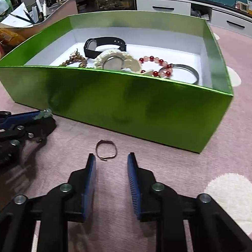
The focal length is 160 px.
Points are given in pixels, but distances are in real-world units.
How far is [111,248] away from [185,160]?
100 millimetres

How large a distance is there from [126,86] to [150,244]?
0.121m

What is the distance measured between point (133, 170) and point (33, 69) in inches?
4.82

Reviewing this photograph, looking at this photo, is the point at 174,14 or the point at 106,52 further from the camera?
the point at 174,14

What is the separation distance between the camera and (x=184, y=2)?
1152mm

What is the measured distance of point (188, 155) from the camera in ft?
0.457

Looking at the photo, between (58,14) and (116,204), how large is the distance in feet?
1.626

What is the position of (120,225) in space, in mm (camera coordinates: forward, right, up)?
(106, -2, -79)

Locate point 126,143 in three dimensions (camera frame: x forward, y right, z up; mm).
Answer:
(152, 0, -17)

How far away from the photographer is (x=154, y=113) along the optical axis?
11.8cm

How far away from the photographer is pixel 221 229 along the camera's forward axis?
5.0cm

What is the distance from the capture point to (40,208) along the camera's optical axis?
6.4 centimetres

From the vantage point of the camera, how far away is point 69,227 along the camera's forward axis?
0.344ft

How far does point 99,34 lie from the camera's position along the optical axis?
276mm

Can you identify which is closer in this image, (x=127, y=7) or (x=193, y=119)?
(x=193, y=119)

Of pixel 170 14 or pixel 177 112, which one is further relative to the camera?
pixel 170 14

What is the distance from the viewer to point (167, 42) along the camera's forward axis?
249 millimetres
